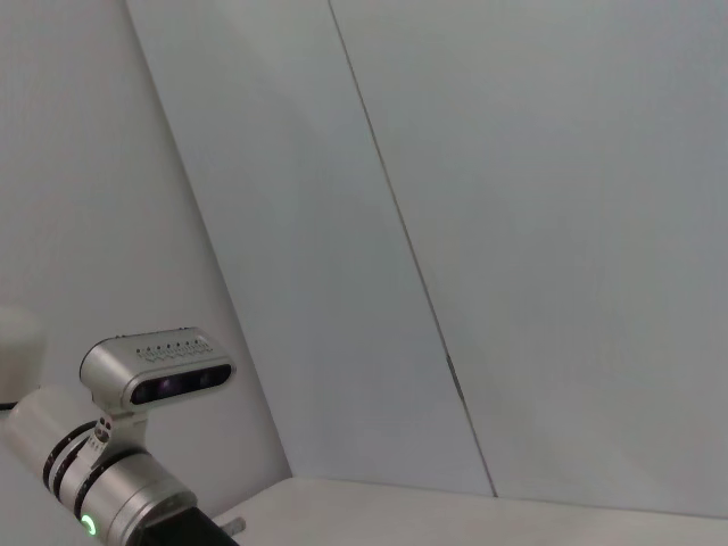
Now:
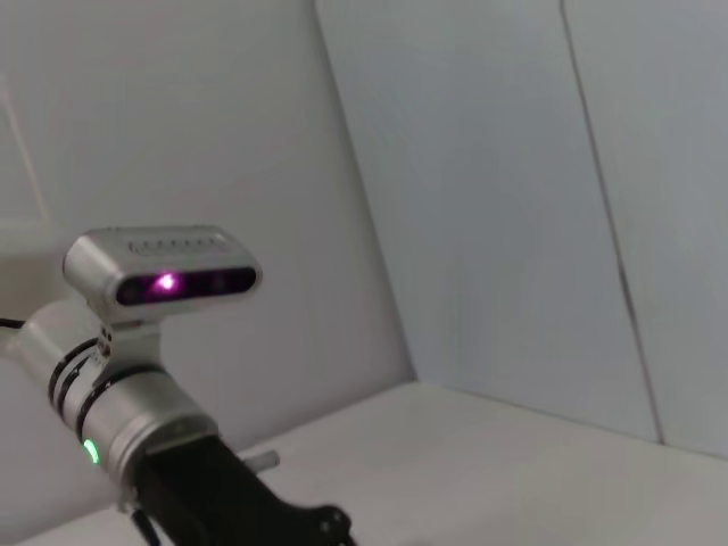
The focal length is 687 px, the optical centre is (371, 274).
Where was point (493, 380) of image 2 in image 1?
[360, 464]
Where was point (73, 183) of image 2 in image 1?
out of view
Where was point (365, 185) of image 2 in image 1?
[235, 302]
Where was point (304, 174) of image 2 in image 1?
[177, 295]
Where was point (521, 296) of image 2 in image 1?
[376, 387]
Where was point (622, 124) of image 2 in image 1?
[436, 247]
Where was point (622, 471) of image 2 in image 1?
[467, 523]
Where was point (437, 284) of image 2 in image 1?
[305, 384]
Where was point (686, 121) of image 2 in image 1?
[478, 244]
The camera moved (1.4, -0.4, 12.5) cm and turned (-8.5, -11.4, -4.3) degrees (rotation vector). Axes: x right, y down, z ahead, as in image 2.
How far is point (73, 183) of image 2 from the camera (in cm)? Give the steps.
Match in image 1: out of view, so can't triangulate
Estimated depth ~ 77.2 cm
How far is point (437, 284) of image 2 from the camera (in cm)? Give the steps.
Match in image 1: (305, 384)
Lens distortion: small
Corrected for the turn = (305, 384) rotated by (8.5, 11.4, 4.3) degrees = (438, 281)
Shift in y = 281 - 284 = -3 px, too small to triangulate
Estimated depth ~ 81.3 cm
